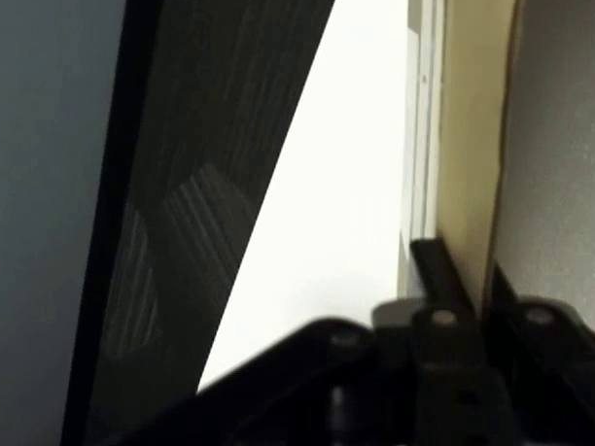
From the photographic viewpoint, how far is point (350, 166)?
0.377m

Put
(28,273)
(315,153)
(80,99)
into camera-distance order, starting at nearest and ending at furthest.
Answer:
1. (315,153)
2. (80,99)
3. (28,273)

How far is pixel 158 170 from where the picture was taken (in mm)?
1806

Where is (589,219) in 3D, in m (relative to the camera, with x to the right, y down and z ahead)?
(0.127, -0.002, 0.306)

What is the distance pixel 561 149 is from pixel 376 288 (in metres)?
0.133

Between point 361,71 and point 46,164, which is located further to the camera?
point 46,164

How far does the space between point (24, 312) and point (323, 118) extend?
175.7 centimetres

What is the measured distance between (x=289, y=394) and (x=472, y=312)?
0.047 metres

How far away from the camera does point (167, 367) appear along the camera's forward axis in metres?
2.048

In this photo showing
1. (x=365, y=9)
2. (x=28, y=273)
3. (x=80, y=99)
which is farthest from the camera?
(x=28, y=273)

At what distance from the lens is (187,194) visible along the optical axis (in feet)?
5.772

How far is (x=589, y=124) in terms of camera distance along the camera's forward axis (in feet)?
0.960

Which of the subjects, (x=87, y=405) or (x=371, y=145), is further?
(x=87, y=405)

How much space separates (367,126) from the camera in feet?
1.182

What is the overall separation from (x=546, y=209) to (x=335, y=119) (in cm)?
12.0

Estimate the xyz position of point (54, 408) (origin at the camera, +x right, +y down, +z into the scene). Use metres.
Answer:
(-0.768, 0.589, 2.304)

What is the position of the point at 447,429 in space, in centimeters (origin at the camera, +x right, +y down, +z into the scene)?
(1.9, 2.6, 9.1)

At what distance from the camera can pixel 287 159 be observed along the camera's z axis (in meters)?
0.407

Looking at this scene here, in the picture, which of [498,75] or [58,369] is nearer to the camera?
[498,75]

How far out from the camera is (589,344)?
0.391ft

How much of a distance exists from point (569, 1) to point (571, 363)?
0.211 metres

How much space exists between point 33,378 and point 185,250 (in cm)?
70.3

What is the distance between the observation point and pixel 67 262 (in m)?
1.940
